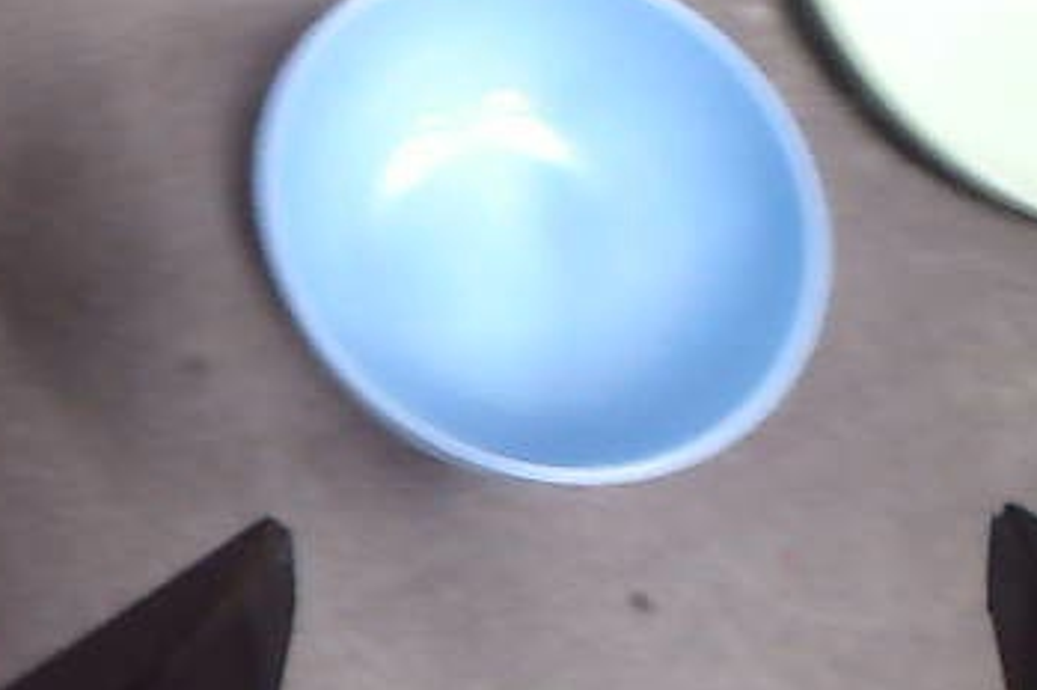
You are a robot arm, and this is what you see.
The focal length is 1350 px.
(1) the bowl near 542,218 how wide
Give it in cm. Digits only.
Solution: 14.2
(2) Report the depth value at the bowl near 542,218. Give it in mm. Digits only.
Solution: 371
